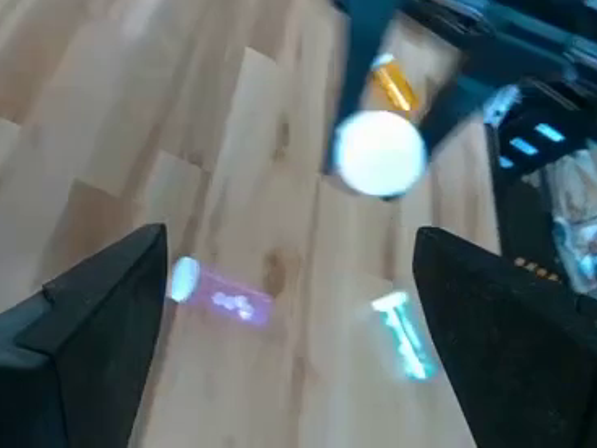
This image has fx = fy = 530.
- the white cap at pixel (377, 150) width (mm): 31
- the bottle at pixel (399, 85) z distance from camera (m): 0.539
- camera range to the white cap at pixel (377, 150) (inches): 7.2
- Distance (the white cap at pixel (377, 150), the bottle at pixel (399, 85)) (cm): 37.9
